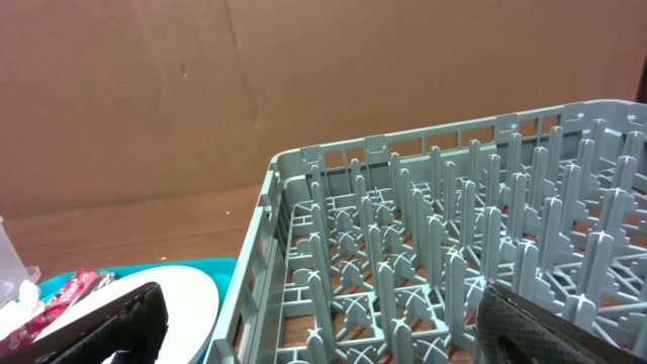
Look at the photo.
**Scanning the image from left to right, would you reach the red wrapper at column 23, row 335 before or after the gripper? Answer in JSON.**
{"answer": "before"}

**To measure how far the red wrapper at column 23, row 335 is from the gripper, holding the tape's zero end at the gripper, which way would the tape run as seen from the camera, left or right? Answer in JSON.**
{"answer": "left"}

